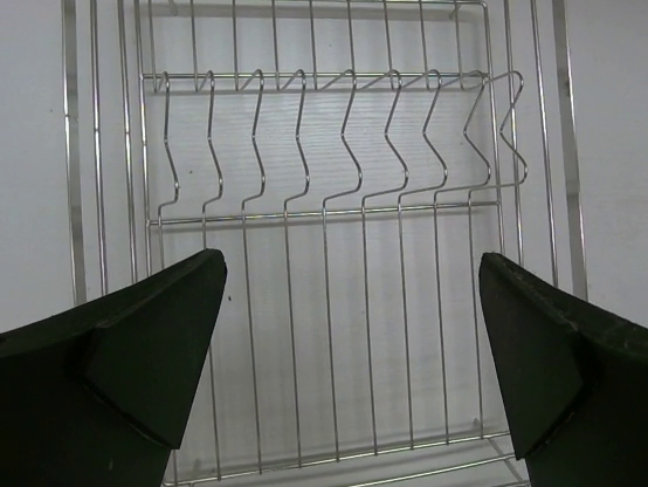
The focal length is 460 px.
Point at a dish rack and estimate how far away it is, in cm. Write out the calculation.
Pixel: (333, 109)
Edges: (70, 207), (579, 203)
Apparent span = sqrt((579 - 70)^2 + (207 - 203)^2) = 509 px
True span ≈ 43.3 cm
Depth = focal length * true span / apparent span = 460 * 43.3 / 509 = 39.1 cm
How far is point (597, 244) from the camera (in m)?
0.43
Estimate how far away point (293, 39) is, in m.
0.38
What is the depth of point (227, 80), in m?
0.37
